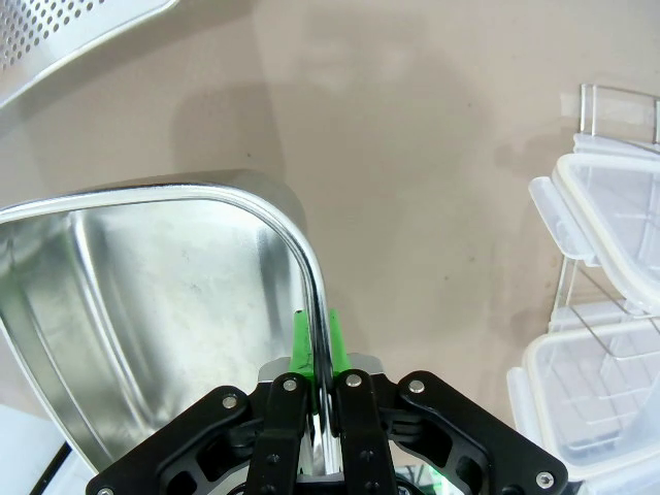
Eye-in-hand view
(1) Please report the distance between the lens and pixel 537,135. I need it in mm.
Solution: 246 mm from the camera.
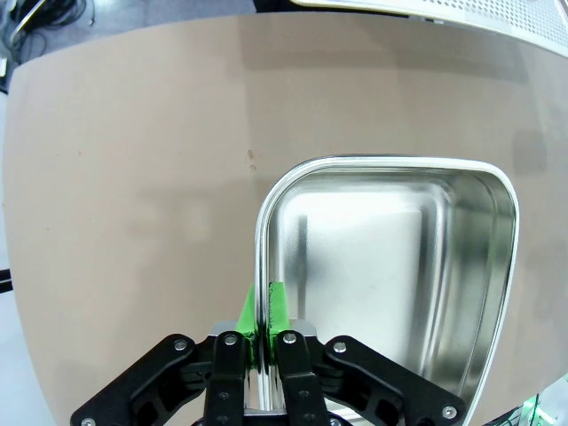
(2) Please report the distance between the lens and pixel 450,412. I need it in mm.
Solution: 70 mm from the camera.
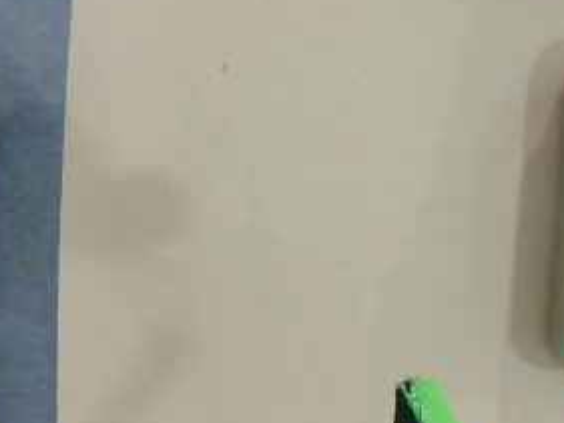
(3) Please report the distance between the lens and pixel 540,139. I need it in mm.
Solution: 380 mm from the camera.
